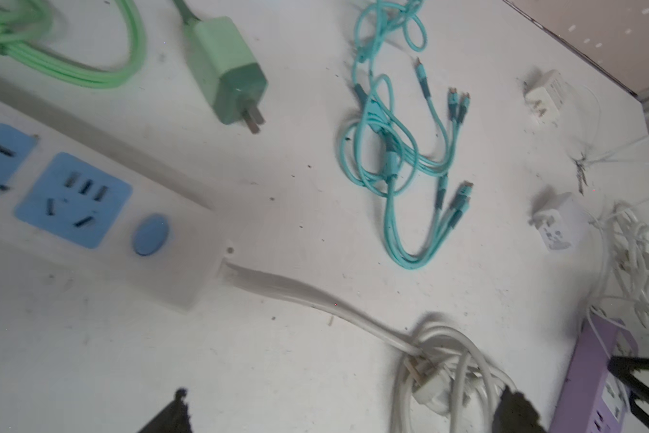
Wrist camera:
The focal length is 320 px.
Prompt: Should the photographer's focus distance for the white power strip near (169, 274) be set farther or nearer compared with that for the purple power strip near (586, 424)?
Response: nearer

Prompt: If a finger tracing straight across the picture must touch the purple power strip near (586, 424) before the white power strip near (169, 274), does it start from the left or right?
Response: right

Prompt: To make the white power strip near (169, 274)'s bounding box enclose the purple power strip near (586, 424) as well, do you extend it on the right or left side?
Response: right

